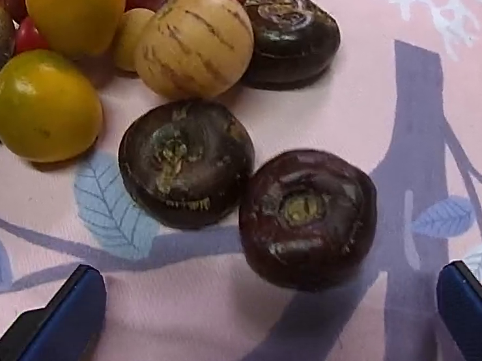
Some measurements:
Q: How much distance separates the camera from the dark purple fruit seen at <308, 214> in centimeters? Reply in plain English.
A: Its depth is about 11.0 cm.
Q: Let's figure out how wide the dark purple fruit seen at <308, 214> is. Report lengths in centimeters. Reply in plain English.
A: 4.0 cm, roughly.
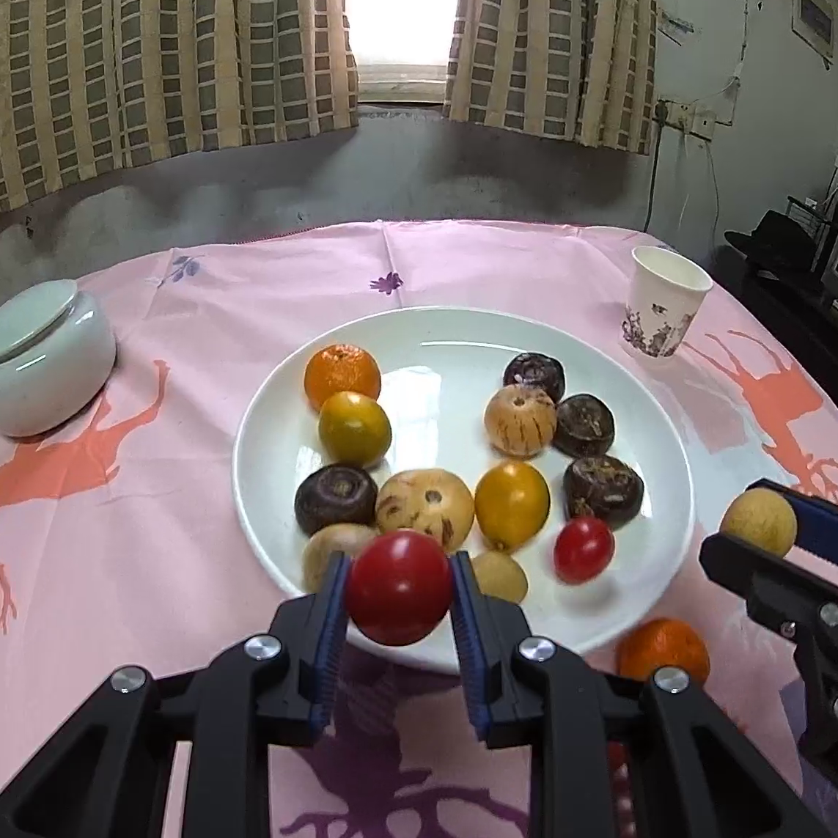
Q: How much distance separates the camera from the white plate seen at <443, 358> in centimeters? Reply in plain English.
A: Its depth is about 30.9 cm.
